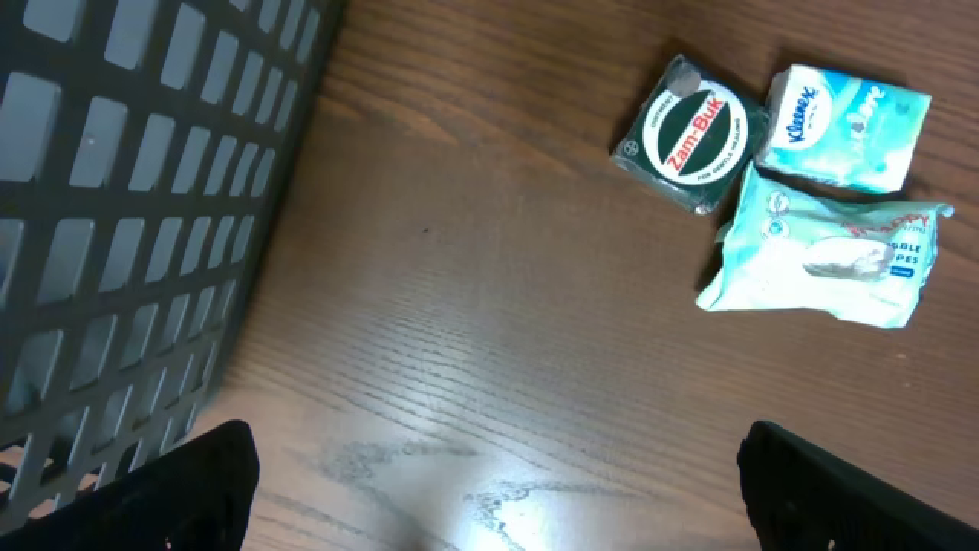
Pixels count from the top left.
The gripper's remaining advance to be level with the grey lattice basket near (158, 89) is 9.4 centimetres.
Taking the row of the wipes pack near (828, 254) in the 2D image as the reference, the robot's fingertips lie below it.
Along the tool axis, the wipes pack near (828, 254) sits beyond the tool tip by 16.7 centimetres.
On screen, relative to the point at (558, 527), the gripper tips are higher.
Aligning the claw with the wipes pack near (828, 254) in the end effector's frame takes 17.6 centimetres to the right and 3.1 centimetres down.
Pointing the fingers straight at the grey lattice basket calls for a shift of 10.5 centimetres to the left and 5.7 centimetres up.
